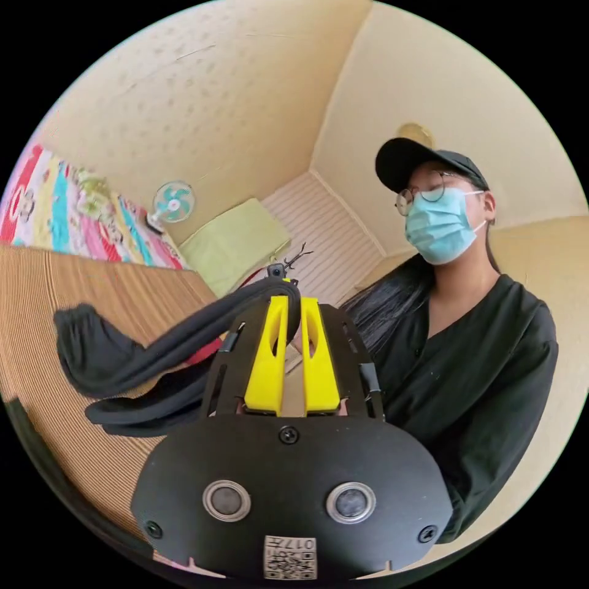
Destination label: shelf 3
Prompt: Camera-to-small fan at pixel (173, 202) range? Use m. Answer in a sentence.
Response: It's roughly 0.94 m from the lens.

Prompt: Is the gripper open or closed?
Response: The gripper looks partly open, with a gap between its jaws.

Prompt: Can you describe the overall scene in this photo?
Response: A fisheye view shows a room with pale walls, a striped brown floor covering and colourful patterned bedding near one wall. A person in dark clothes, a cap, glasses and a face mask is beside a black gripper device with yellow jaws. Long dark fabric lies on the floor covering.

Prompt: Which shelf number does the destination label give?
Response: Shelf 3

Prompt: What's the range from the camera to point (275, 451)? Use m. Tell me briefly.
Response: 0.04 m.

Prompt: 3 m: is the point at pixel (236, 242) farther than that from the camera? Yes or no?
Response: no

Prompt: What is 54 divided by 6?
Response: Nine

